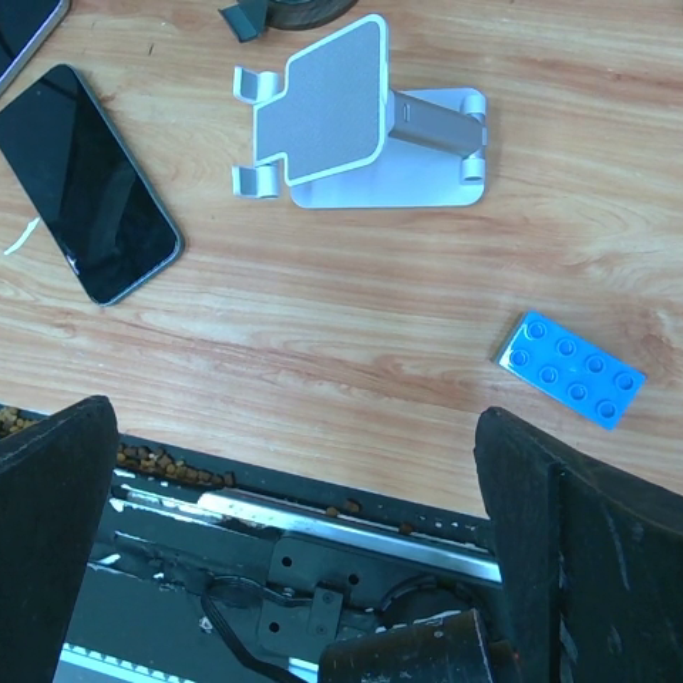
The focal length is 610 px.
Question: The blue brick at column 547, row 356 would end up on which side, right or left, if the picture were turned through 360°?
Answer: right

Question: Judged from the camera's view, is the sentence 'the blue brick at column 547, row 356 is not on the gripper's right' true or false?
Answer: false

